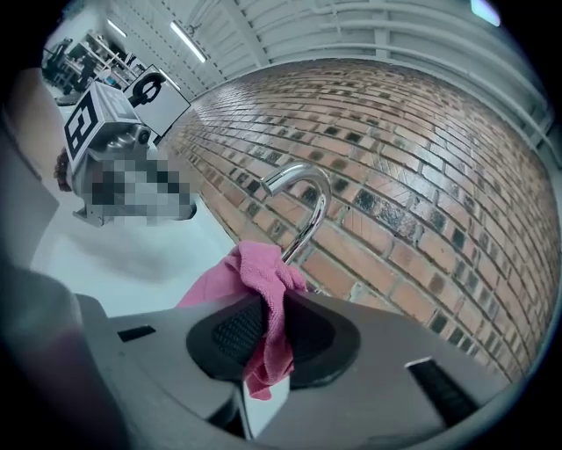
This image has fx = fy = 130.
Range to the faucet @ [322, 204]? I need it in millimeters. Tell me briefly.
The faucet @ [322, 204] sits 202 millimetres from the camera.
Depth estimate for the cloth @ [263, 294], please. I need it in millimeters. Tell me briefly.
The cloth @ [263, 294] sits 92 millimetres from the camera.
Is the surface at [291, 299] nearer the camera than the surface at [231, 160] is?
yes
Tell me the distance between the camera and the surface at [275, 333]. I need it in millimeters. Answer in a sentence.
The z-distance from the camera to the surface at [275, 333] is 84 millimetres.
